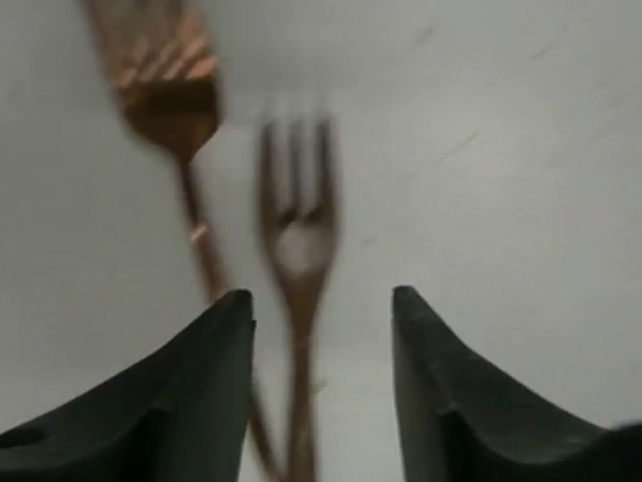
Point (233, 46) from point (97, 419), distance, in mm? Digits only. 114
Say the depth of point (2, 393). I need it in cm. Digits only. 22.7
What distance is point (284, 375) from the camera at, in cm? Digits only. 23.4
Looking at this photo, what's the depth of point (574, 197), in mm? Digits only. 206
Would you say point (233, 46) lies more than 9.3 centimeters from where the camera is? Yes.
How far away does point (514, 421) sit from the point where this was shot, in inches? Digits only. 3.0
